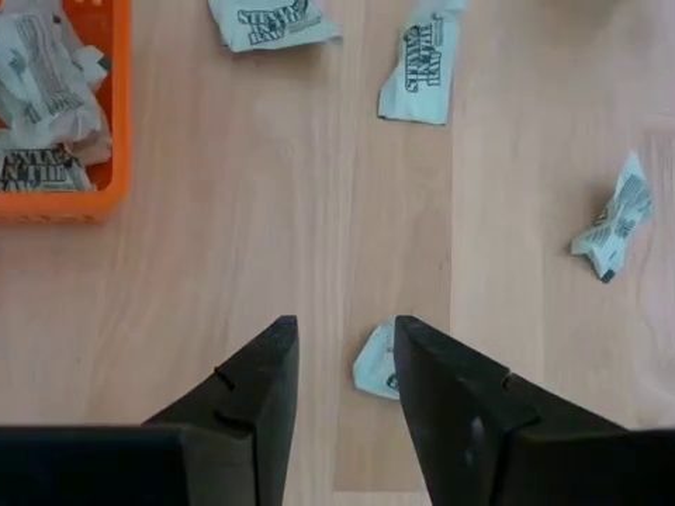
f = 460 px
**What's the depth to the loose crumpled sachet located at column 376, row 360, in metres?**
About 0.181 m.

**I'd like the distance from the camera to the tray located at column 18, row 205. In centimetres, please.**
The depth is 11.1 cm.

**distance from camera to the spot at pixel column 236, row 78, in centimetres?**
Approximately 19.6 cm.

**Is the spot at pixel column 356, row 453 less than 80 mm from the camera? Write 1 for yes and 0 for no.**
0

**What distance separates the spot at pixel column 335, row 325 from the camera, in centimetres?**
18.7 cm from the camera.

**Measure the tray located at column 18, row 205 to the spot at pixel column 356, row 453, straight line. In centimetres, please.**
Close to 14.5 cm.

